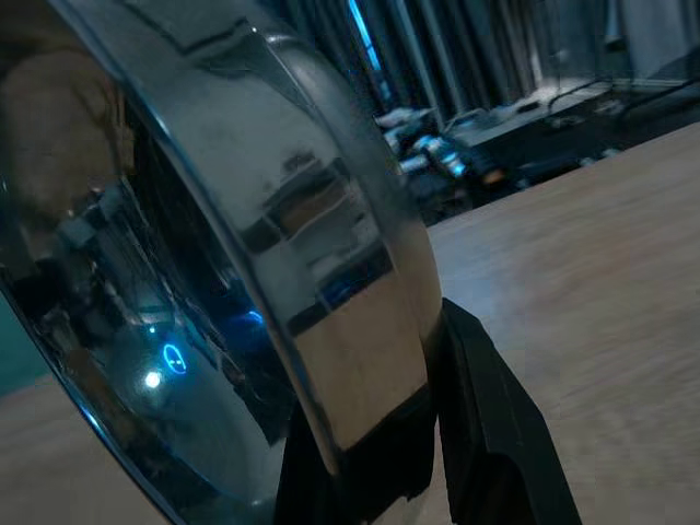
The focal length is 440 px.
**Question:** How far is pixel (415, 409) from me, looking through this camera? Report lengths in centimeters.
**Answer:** ~6.9 centimeters

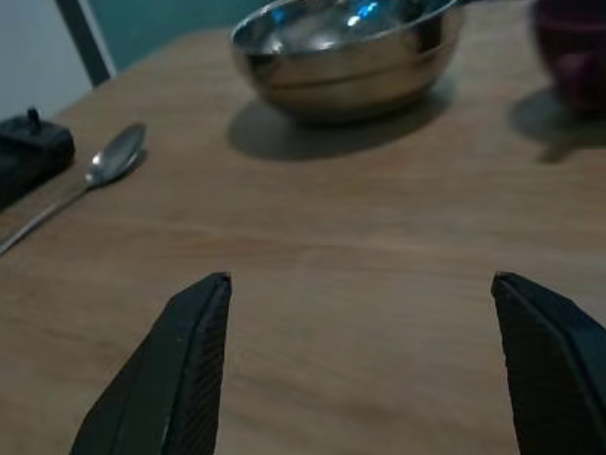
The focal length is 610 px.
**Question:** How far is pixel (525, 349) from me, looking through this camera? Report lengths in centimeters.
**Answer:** ~9.4 centimeters

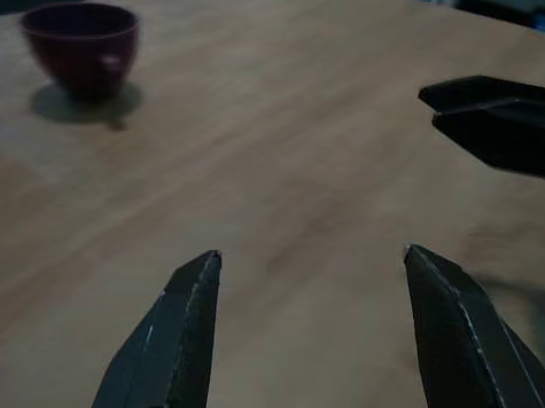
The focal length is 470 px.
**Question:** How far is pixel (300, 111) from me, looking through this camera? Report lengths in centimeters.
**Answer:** ~38.7 centimeters

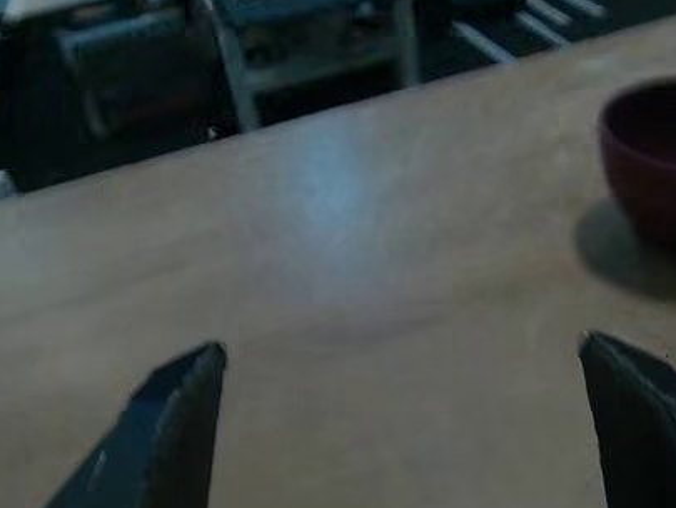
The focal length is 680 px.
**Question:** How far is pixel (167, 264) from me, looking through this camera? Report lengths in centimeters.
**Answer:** ~37.8 centimeters

